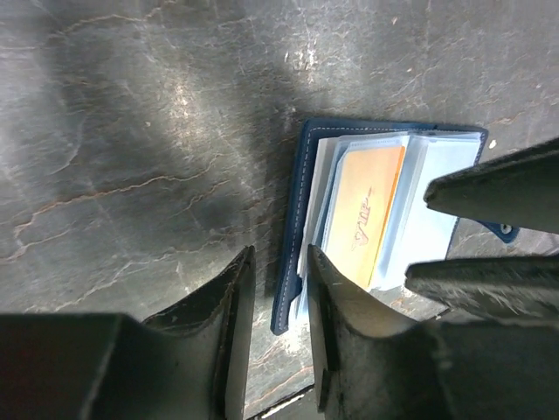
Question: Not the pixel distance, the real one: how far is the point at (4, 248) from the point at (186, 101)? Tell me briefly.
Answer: Approximately 7.3 centimetres.

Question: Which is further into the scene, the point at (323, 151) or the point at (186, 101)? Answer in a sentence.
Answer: My answer is the point at (323, 151).

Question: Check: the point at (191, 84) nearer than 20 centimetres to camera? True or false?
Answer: true

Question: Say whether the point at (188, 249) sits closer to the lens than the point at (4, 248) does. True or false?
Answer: false

